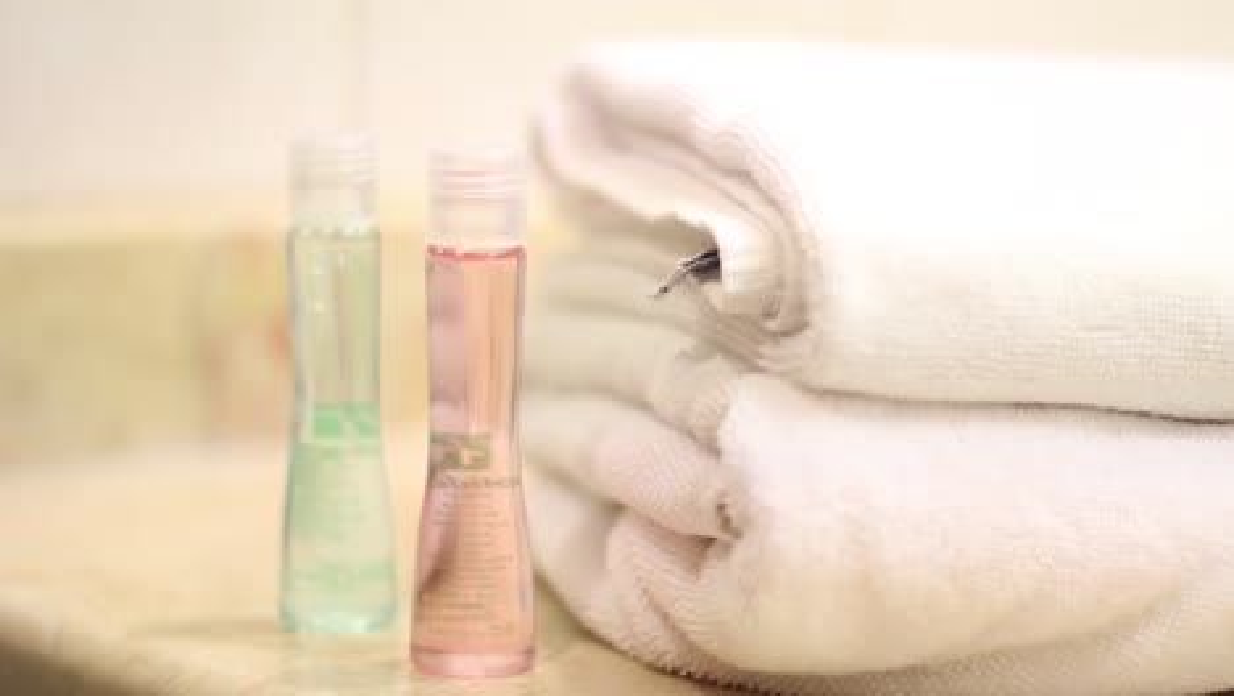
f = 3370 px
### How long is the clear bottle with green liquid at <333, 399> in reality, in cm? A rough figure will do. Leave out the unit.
11

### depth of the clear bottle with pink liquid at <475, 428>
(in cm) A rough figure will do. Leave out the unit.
69

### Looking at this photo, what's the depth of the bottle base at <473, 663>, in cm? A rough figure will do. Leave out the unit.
70

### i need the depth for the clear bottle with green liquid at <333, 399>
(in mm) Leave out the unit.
739

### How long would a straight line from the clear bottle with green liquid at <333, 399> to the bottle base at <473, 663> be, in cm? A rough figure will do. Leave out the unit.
8

